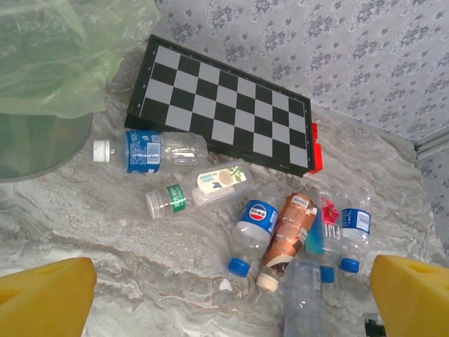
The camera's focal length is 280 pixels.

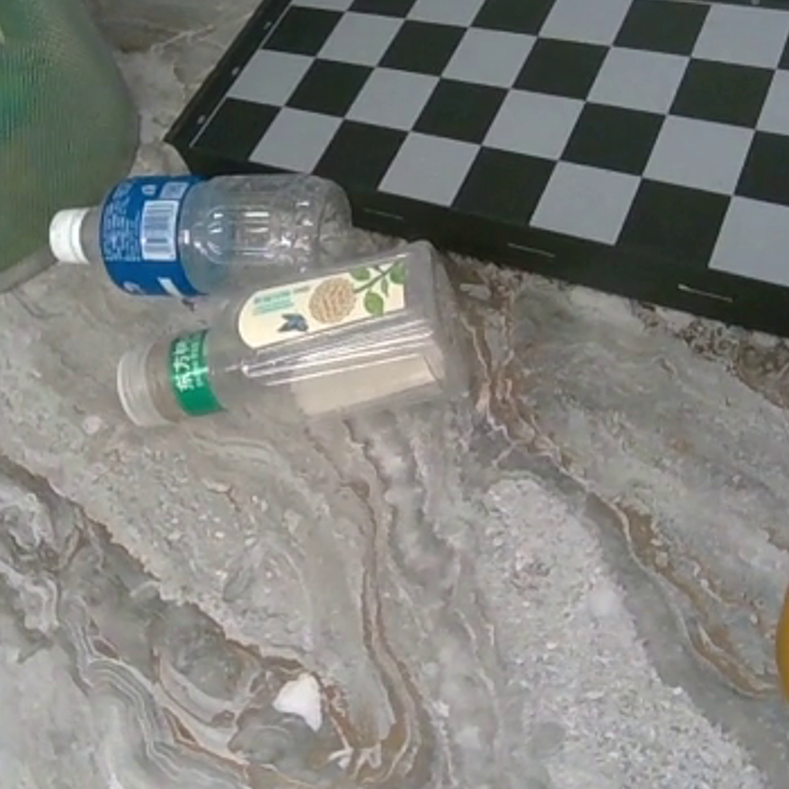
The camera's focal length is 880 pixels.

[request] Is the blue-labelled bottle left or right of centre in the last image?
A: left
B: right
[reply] A
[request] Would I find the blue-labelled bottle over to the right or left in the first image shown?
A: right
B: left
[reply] B
